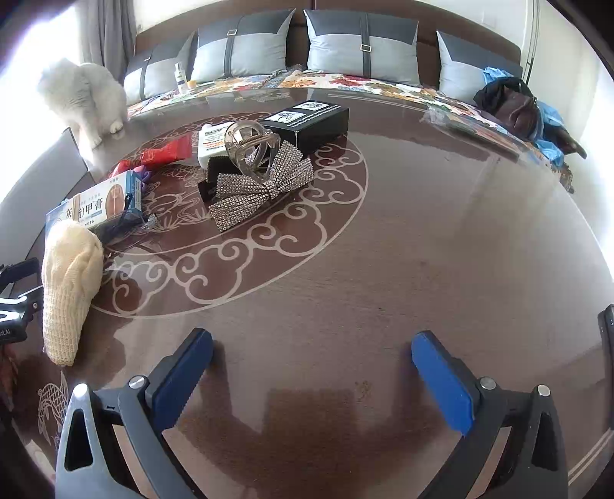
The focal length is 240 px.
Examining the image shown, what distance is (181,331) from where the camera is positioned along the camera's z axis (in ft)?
0.375

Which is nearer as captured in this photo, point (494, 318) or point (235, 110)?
point (494, 318)

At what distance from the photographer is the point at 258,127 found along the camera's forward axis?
0.490 feet

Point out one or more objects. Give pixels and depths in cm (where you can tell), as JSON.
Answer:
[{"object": "rhinestone bow clip", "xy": [263, 187], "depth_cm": 15.4}, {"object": "cream knitted sock", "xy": [69, 284]}, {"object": "glossy dark-brown table", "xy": [403, 238], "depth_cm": 15.4}, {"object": "black rectangular box", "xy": [311, 123], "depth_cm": 19.4}]

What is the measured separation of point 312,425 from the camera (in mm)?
90

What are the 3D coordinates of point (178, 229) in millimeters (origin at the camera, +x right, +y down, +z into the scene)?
(-101, -26, 160)

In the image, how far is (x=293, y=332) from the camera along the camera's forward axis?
117mm

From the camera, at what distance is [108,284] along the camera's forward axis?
0.425 ft

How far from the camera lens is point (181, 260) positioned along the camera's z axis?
143mm

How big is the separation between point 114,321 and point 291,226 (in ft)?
0.463

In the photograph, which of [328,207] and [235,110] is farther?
[235,110]

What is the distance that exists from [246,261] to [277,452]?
10.9 centimetres

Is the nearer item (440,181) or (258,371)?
(258,371)

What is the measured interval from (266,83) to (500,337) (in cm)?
99.1

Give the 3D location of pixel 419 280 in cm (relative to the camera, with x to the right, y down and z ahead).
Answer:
(6.7, 1.0, 13.5)

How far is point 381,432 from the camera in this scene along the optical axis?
3.39 inches

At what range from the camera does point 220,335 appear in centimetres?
11.5

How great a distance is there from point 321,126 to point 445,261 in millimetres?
170
